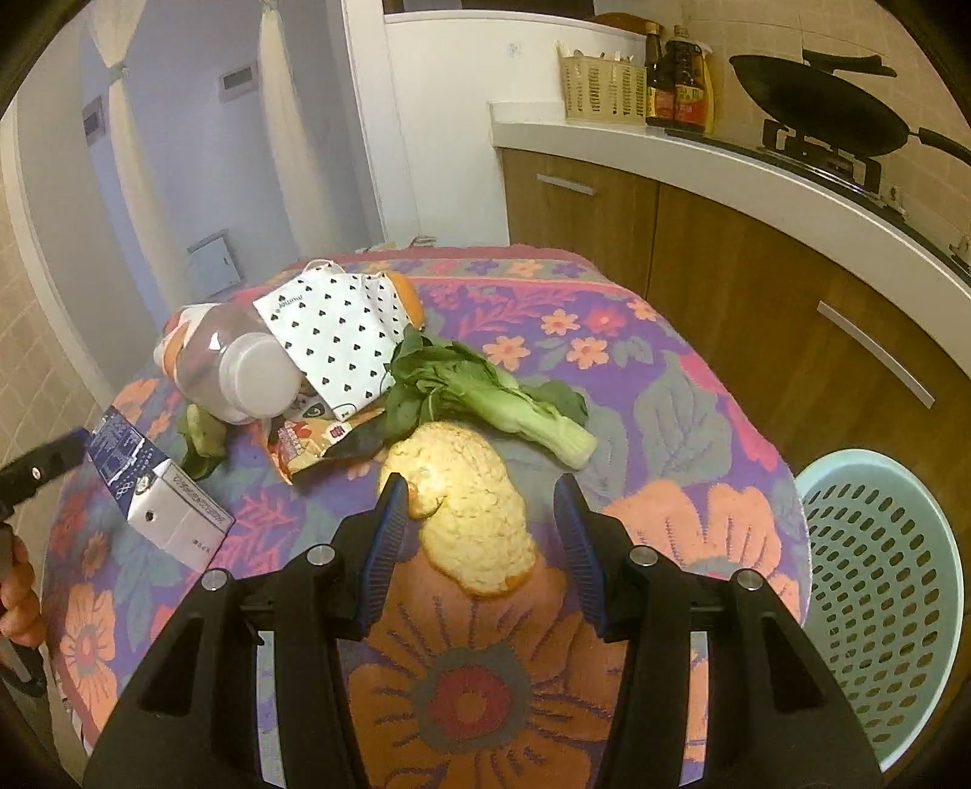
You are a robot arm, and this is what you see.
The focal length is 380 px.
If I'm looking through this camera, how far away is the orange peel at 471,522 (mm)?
about 134mm

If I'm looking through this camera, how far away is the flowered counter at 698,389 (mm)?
about 180mm

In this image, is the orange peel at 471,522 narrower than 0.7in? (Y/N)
N

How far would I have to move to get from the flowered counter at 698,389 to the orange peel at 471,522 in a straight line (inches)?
about 5.5in

